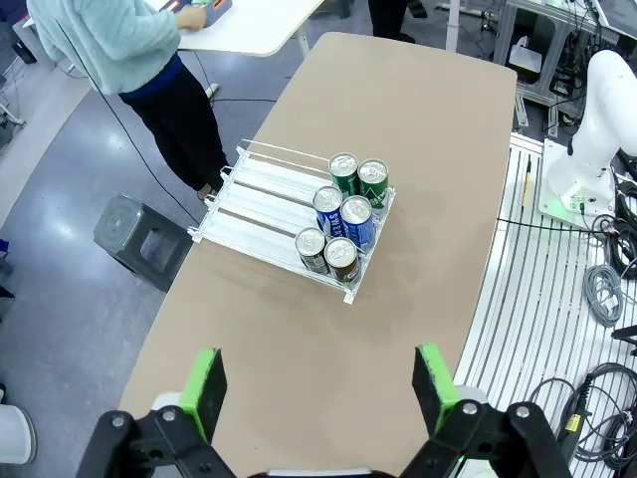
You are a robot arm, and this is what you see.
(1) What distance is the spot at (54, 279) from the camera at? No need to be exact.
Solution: 190 centimetres
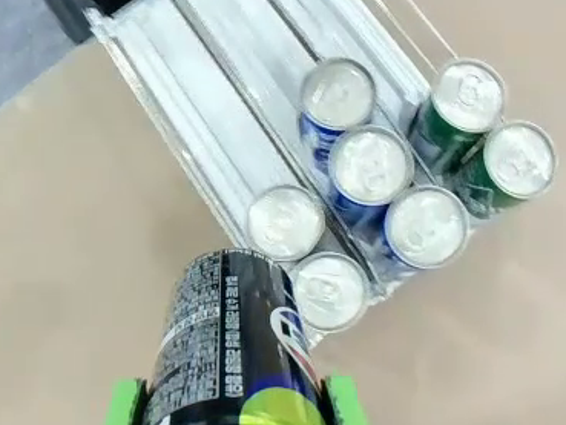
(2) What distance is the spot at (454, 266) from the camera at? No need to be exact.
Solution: 47 centimetres
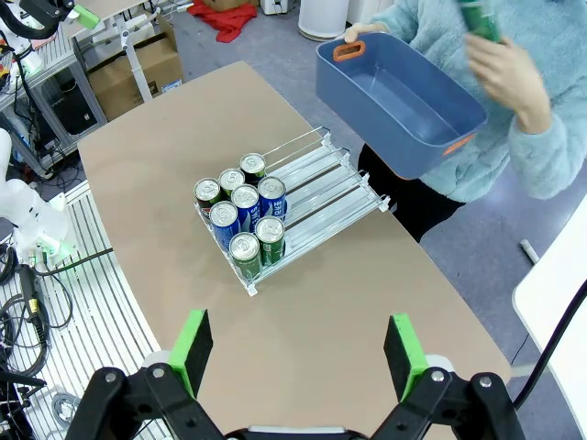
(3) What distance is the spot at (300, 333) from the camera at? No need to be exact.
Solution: 63 centimetres
